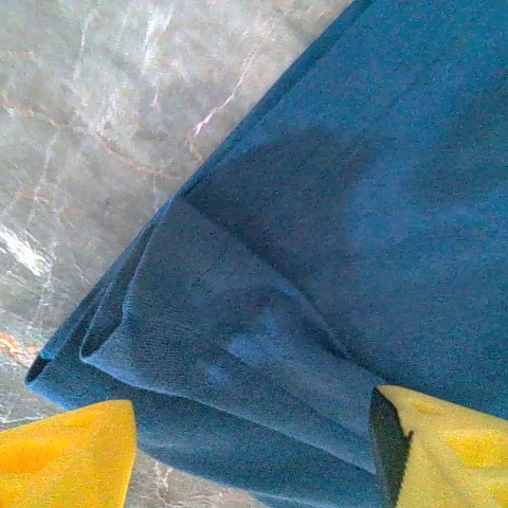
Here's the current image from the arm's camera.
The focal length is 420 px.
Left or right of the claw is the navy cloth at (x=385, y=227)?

right

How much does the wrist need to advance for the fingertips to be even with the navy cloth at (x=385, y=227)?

0.058 m

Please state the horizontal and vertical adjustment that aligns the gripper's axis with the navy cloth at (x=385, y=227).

0.044 m right, then 0.021 m up

